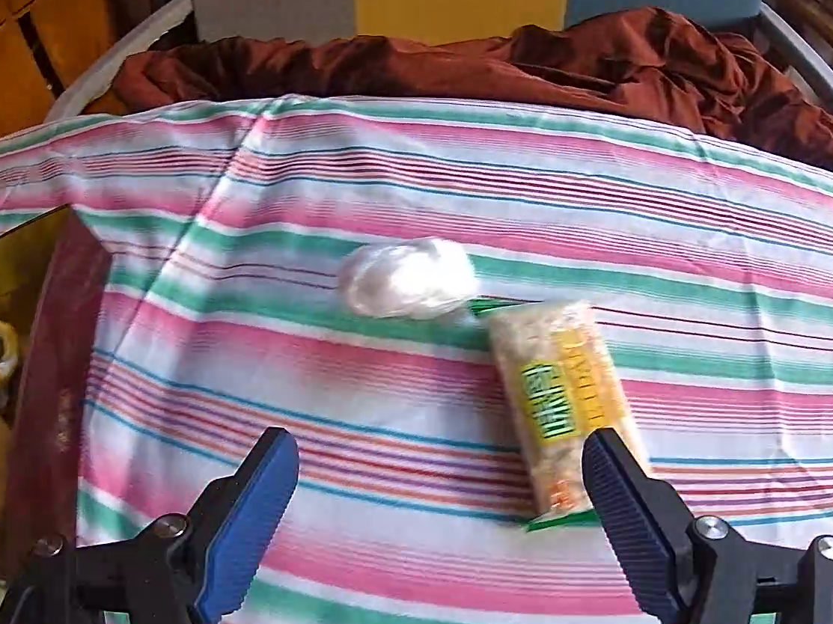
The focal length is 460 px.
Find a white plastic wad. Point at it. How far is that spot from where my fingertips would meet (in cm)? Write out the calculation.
Where the fingertips would meet: at (443, 432), depth ≈ 12.9 cm
White plastic wad: at (409, 275), depth ≈ 19.5 cm
Forward = object depth − fingertip depth = 19.5 − 12.9 = 6.6 cm
Right of the fingertips ≈ -1.4 cm
Down from the fingertips ≈ -5.0 cm
Straight-line distance = √(forward² + right² + down²) = √(6.6² + (-1.4)² + (-5.0)²) = 8.4 cm
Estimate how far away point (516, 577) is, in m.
0.160
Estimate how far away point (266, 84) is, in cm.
38.6
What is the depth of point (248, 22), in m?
0.755
